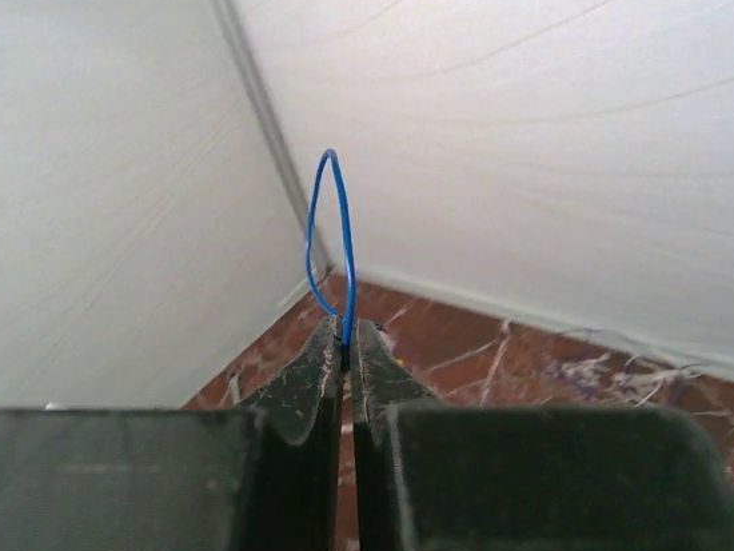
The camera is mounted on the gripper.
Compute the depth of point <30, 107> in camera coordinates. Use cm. 67.8
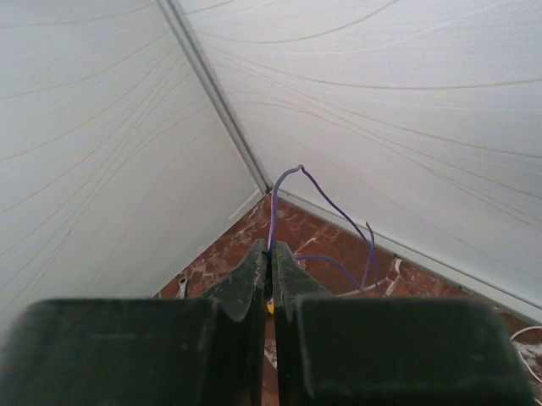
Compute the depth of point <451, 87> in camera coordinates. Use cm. 33.4
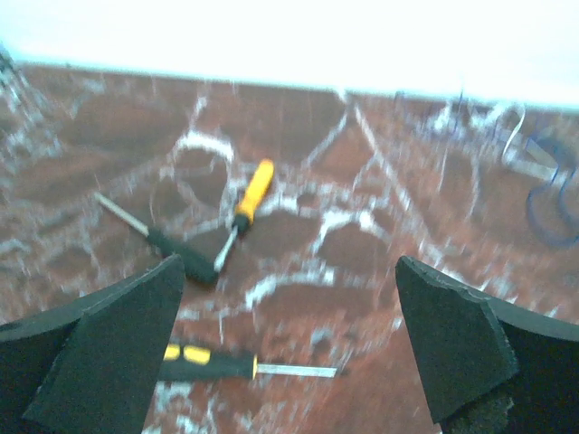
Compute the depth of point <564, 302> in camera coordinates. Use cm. 34.4
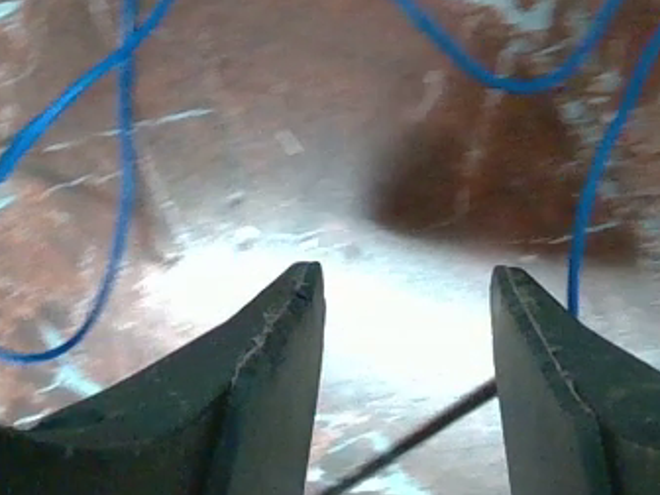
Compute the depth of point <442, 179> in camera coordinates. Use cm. 15.9
